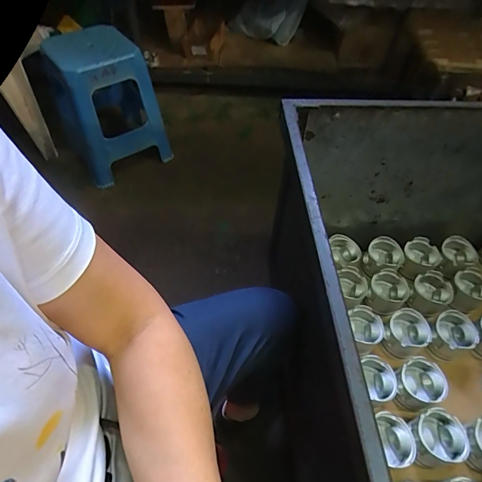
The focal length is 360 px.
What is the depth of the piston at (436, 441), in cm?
70.7
